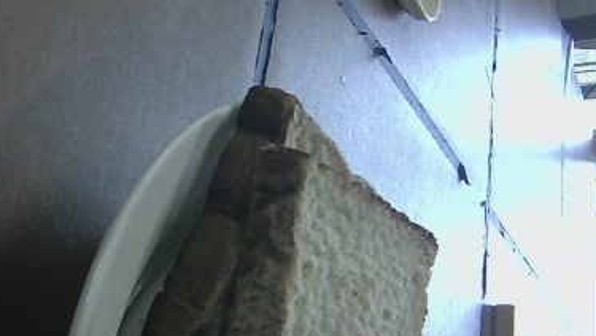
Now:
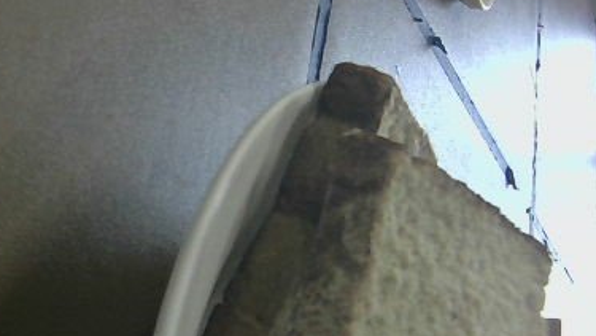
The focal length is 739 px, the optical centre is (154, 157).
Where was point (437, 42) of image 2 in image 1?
[384, 52]
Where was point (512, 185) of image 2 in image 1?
[464, 181]
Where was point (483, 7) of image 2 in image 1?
[429, 18]
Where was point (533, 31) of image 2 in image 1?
[489, 34]
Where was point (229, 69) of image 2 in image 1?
[177, 89]
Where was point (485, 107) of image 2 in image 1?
[435, 109]
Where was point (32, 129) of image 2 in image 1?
[3, 147]
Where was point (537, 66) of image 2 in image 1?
[493, 67]
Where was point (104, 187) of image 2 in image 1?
[64, 192]
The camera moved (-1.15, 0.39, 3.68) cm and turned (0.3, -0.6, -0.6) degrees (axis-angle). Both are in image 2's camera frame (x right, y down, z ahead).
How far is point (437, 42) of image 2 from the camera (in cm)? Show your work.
Match in image 1: (384, 52)
Lens distortion: small
Corrected for the turn = (384, 52) rotated by (-0.3, 0.6, 0.6) degrees = (393, 58)
Parallax in x = 393 - 437 = -44 px
Pixels from centre = 393 - 154 = 239 px
Depth = (focal length * move right - pixels from centre * move ahead) / parallax = (739 * (-1.15) - 239 * 3.68) / (-44) = (-849.85 - 879.52) / (-44) = -1729.37 / (-44) = 39.3 cm
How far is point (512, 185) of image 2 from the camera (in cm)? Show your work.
Match in image 1: (464, 181)
Lens distortion: small
Corrected for the turn = (464, 181) rotated by (-0.3, 0.6, 0.6) degrees = (473, 188)
Parallax in x = 473 - 512 = -39 px
Pixels from centre = 473 - 154 = 319 px
Depth = (focal length * move right - pixels from centre * move ahead) / parallax = (739 * (-1.15) - 319 * 3.68) / (-39) = (-849.85 - 1173.92) / (-39) = -2023.77 / (-39) = 51.9 cm
